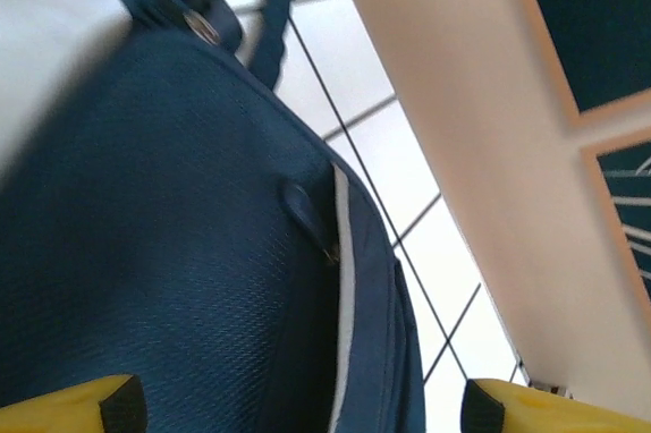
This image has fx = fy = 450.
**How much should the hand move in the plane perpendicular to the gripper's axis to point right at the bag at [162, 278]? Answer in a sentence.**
Pointing the fingers straight at the bag at [162, 278] calls for a shift of 0.040 m to the left and 0.004 m up.

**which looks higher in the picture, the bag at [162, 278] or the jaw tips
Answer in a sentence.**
The bag at [162, 278] is higher in the picture.

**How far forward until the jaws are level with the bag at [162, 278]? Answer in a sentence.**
The forward distance from the fingertips along the gripper's pointing direction to the bag at [162, 278] is 0.041 m.

